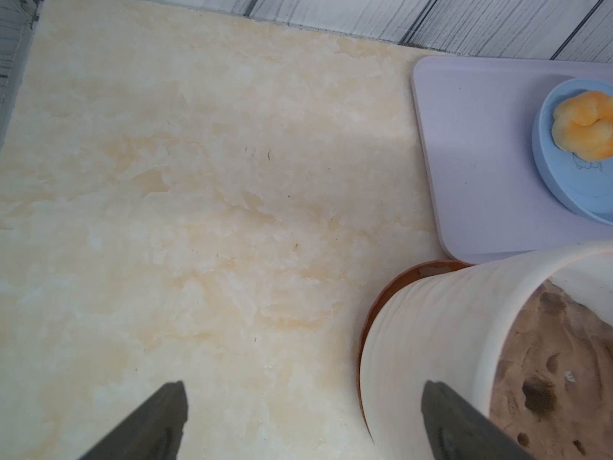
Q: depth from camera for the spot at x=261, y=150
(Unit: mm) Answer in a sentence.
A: It's roughly 298 millimetres from the lens.
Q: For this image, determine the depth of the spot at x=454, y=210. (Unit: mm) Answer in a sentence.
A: The spot at x=454, y=210 sits about 319 millimetres away.
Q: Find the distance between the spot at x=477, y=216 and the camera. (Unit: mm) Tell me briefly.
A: About 324 millimetres.
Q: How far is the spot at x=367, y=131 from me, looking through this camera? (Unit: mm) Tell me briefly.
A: Around 329 millimetres.
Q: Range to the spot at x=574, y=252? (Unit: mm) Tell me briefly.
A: Roughly 144 millimetres from the viewpoint.
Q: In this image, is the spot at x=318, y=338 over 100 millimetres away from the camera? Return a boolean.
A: True
